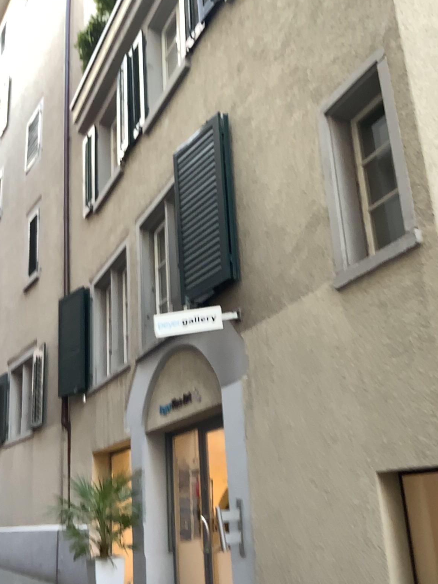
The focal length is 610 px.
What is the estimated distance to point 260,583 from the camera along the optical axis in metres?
4.24

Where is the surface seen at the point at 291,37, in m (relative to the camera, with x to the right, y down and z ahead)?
(0.54, -1.90, 4.57)

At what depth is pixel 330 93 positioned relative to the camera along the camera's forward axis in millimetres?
3996

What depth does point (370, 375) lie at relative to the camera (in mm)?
3414

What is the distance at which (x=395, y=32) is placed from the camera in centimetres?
353

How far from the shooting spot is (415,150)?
3268mm

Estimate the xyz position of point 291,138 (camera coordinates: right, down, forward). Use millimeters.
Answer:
(528, -1113, 4441)

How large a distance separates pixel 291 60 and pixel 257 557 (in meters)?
3.66

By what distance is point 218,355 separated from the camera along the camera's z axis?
4.91 metres

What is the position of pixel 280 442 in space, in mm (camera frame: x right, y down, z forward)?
(424, 1048, 4171)

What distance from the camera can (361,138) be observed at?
13.8ft

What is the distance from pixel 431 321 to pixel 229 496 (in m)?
2.42

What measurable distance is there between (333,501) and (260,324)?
4.84 ft

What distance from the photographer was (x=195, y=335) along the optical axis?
4.97 metres

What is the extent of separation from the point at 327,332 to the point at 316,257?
0.53 meters

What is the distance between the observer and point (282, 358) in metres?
4.25

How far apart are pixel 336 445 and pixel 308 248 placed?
1.32 m
